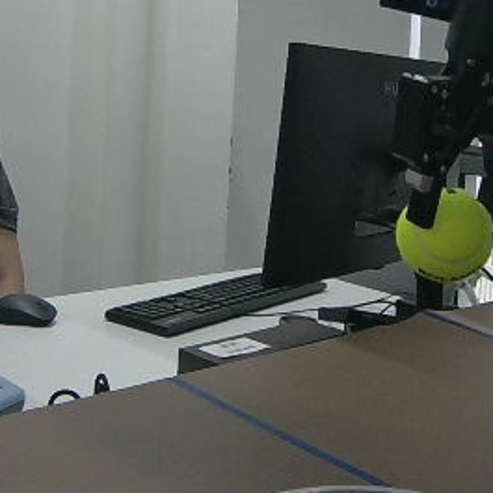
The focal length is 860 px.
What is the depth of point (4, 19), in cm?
269.5
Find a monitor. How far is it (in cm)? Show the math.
Pixel: (339, 192)
Edges: (339, 275), (365, 53)
Apparent span = sqrt((365 - 339)**2 + (275 - 53)**2) = 224 px
Physical span ~ 31.4 cm
Distance = focal length * physical span / apparent span = 860 * 31.4 / 224 = 120.6 cm
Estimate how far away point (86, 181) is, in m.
2.840
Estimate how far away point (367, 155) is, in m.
1.239
